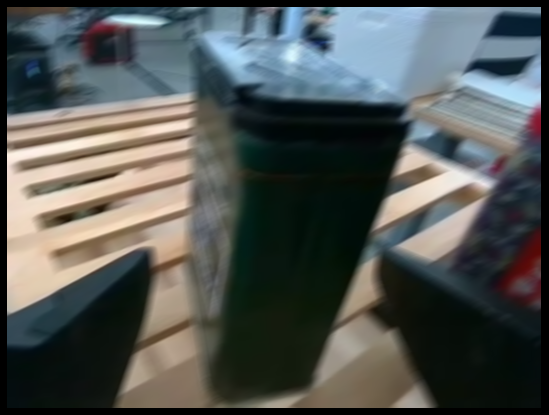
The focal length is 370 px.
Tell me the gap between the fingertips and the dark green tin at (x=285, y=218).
0.050 m
